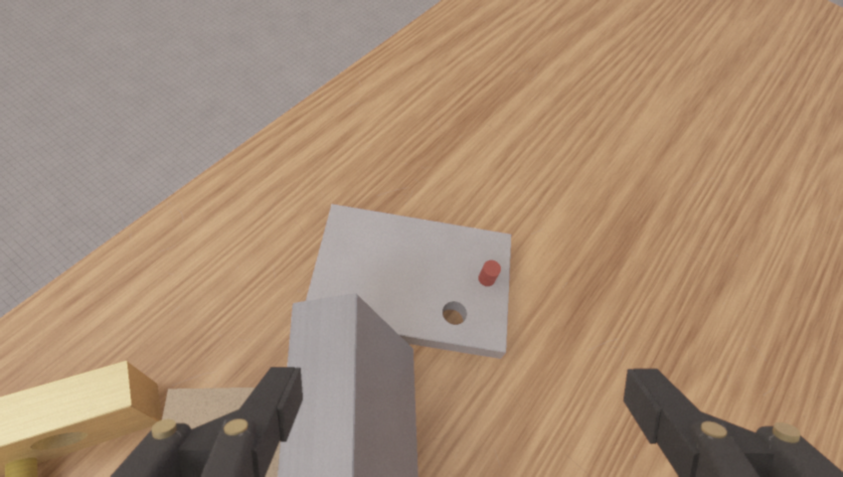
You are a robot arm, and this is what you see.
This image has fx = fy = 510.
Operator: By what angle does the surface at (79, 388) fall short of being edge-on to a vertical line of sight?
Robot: 90 degrees
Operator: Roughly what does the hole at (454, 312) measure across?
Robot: 15 mm
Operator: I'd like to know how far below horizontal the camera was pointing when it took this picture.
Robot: 59 degrees
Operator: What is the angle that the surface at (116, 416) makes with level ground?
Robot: 90 degrees
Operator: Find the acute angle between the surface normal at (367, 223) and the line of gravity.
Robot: 0 degrees
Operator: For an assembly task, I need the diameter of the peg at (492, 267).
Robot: 11 mm
